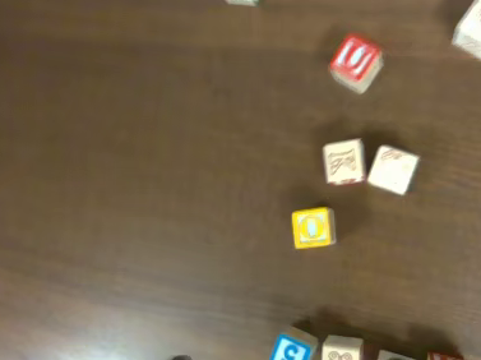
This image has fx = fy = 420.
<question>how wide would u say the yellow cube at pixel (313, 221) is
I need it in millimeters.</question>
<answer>I'd put it at 33 mm.</answer>
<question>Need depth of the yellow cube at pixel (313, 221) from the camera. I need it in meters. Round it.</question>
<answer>The depth is 0.34 m.</answer>
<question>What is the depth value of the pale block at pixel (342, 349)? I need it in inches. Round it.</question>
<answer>That's 13 in.</answer>
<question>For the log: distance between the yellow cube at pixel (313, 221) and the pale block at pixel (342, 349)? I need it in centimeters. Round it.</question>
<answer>Roughly 11 cm in a straight line.</answer>
